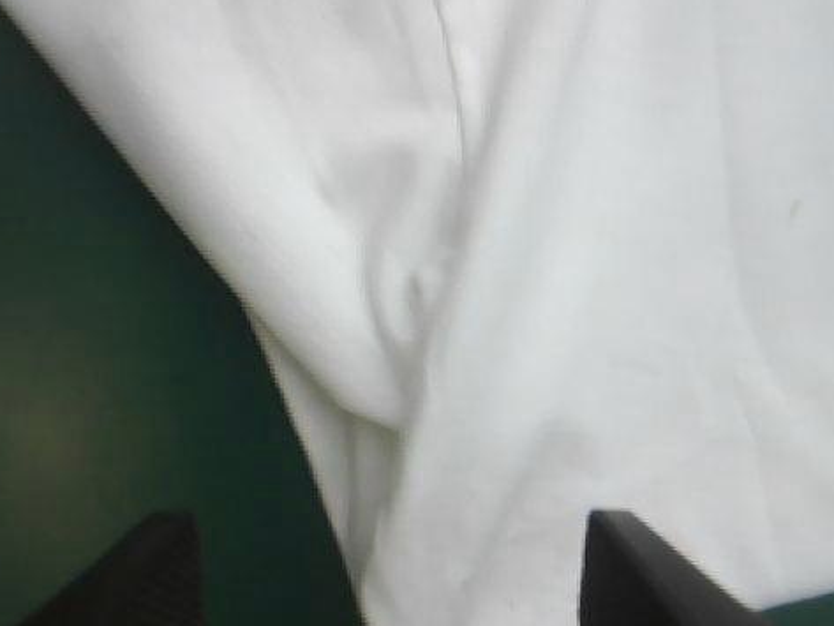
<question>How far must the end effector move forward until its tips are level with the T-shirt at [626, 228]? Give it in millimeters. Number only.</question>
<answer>134</answer>
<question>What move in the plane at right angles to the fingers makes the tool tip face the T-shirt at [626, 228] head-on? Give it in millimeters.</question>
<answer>right: 65, up: 16</answer>
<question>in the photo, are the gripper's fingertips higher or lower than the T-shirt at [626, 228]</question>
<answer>lower</answer>
